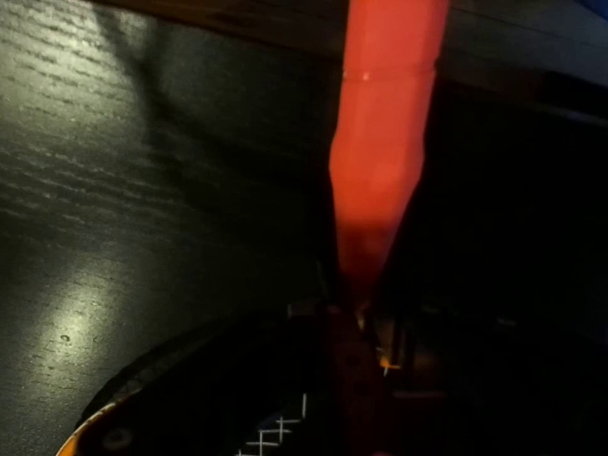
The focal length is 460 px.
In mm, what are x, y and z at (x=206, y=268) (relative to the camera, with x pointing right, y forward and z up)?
(-38, 179, -16)

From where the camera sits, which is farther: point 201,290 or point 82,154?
point 201,290

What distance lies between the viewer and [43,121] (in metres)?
0.152

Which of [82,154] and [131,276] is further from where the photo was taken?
[131,276]

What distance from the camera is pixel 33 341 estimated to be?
0.196 m

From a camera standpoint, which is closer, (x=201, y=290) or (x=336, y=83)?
(x=336, y=83)

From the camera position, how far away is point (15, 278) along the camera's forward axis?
0.181 meters

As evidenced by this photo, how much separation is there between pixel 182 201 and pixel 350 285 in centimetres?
6.7

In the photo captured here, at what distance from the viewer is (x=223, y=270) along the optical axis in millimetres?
180

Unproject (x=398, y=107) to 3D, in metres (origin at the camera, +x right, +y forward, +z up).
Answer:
(0.025, 0.125, 0.032)

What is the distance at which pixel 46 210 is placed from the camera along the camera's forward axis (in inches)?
6.60

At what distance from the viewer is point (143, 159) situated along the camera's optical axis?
0.159 m

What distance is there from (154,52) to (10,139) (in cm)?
6.1

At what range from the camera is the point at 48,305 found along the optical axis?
187mm

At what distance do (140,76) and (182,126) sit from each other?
0.020 meters

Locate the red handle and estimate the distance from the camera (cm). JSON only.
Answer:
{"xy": [388, 107], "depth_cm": 12.5}

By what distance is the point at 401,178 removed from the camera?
0.133 m
